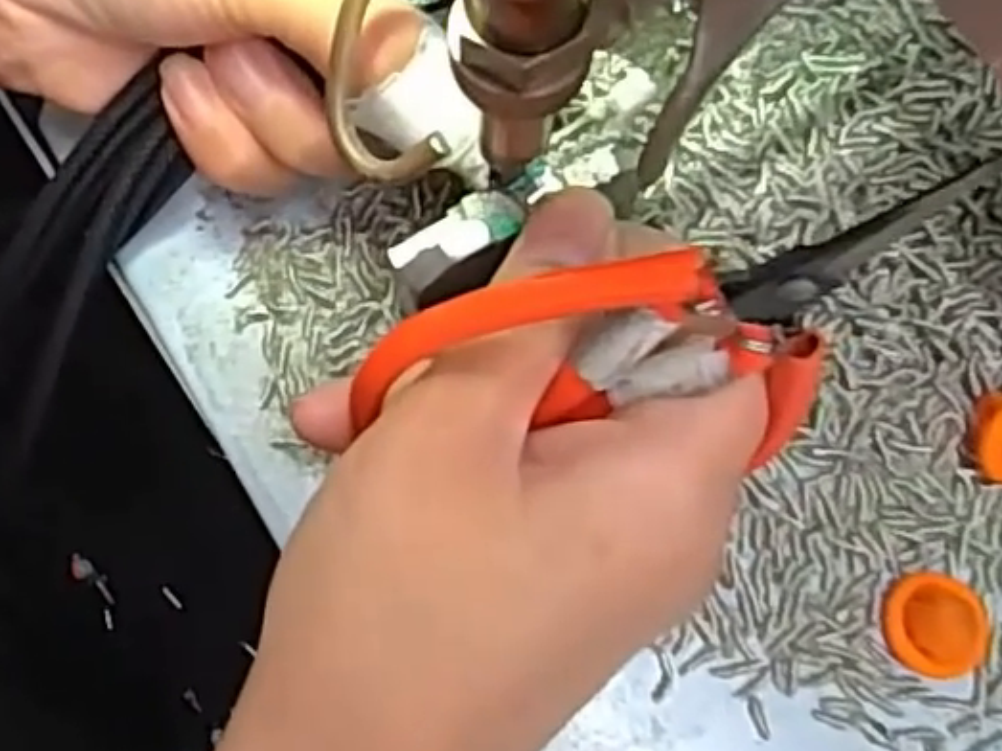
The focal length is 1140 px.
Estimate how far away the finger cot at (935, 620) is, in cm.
22.1
